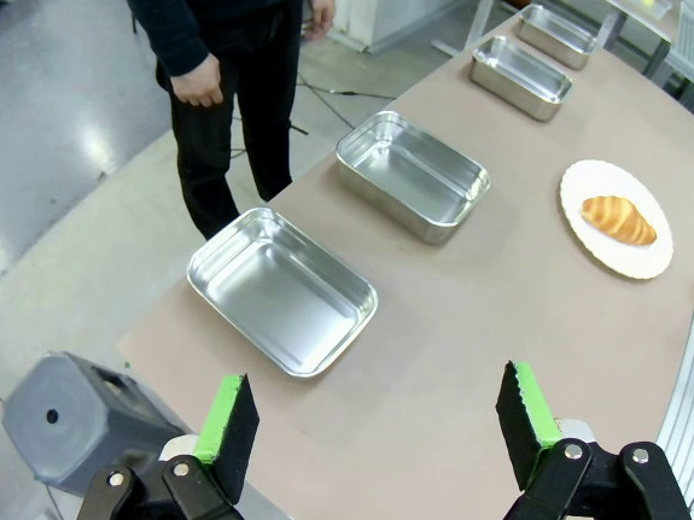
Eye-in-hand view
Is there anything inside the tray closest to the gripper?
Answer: No, the closest tray is empty.
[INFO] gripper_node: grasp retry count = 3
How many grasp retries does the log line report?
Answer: 3 retries
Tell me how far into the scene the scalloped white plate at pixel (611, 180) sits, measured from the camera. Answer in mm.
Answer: 638 mm
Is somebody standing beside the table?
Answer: Yes, someone in dark clothes
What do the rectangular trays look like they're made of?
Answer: Shiny metal, like stainless steel
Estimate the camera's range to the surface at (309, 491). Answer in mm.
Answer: 396 mm
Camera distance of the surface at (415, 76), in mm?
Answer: 2113 mm
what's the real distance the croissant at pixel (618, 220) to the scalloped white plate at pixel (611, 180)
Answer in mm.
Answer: 116 mm
